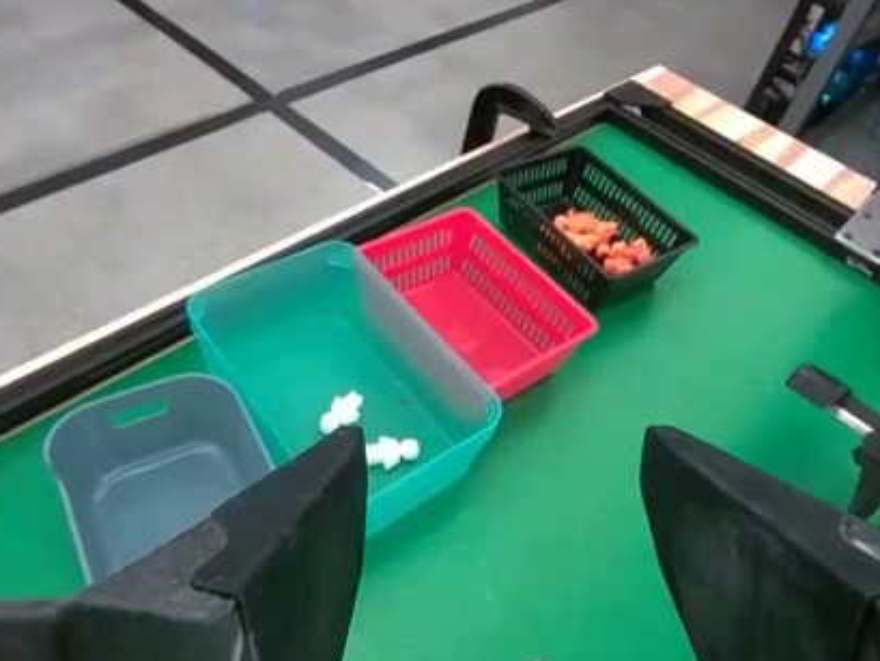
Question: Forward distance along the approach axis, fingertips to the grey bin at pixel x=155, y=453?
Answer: About 28.2cm

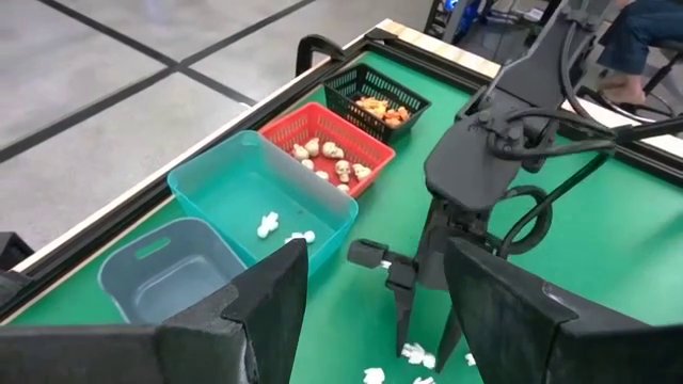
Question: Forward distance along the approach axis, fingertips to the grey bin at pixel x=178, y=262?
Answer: About 22.5cm

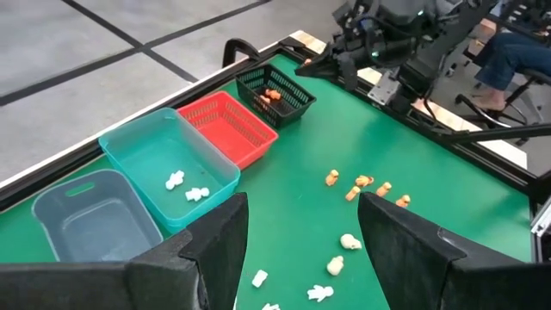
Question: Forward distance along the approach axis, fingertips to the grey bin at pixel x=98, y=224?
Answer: About 23.1cm

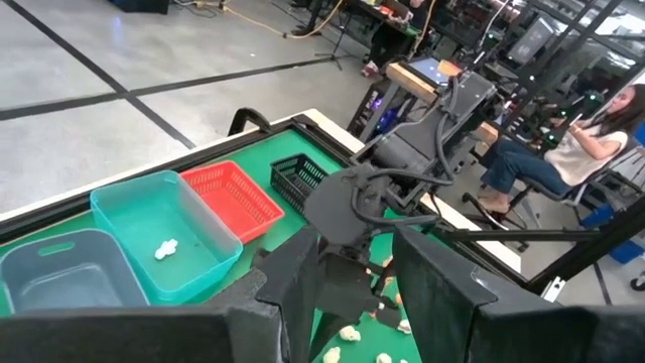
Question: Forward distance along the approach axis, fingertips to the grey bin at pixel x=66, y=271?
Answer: About 23.9cm

